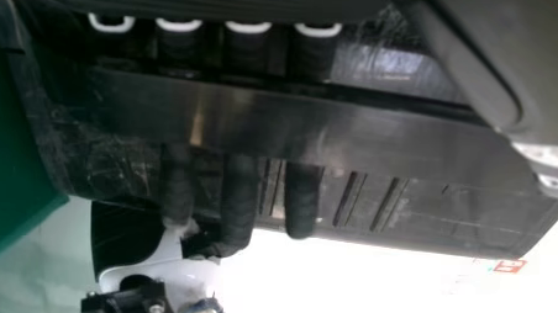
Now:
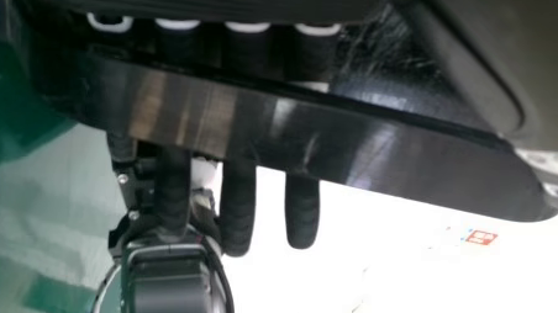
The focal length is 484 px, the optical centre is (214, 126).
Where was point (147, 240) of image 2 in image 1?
out of view
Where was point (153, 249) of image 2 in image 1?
out of view
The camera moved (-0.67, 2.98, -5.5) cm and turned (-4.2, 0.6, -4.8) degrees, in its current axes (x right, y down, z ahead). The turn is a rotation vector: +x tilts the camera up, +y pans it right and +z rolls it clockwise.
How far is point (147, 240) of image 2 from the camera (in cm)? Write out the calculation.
Same point in image 1: out of view, so can't triangulate
Depth ~ 25.2 cm
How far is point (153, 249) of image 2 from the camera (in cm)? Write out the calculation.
Same point in image 1: out of view, so can't triangulate
Depth ~ 24.8 cm
